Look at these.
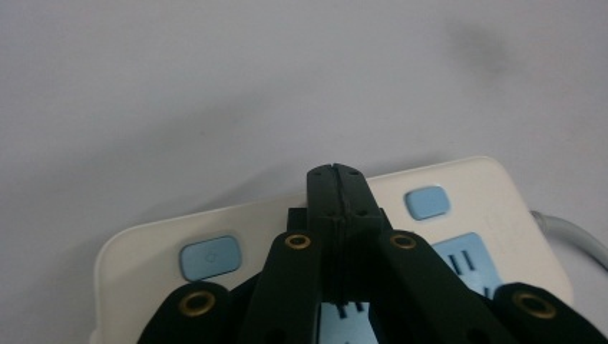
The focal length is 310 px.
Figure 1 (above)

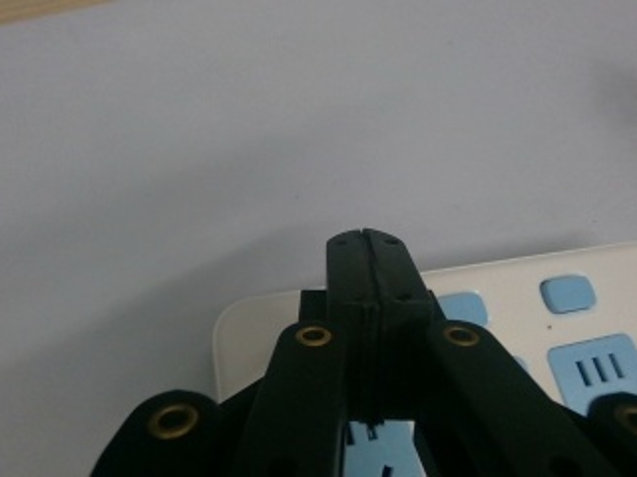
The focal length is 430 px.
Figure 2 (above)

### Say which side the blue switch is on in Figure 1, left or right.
Left.

